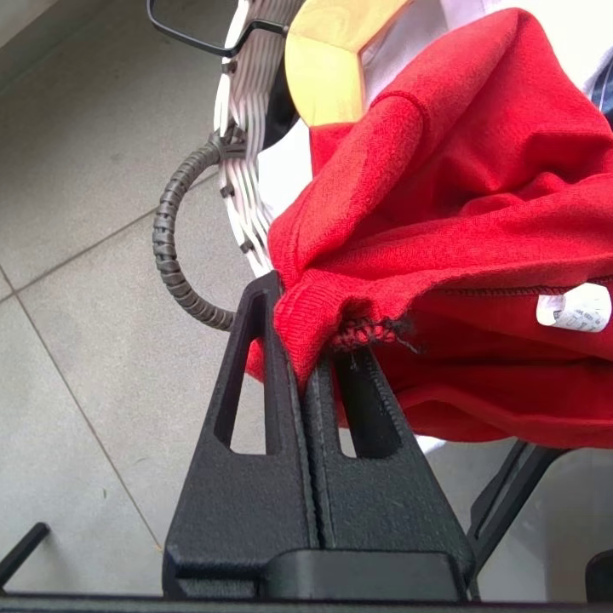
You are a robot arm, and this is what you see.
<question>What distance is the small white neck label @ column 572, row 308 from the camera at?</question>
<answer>16.0 centimetres</answer>
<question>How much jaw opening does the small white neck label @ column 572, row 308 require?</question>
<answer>1.3 centimetres</answer>
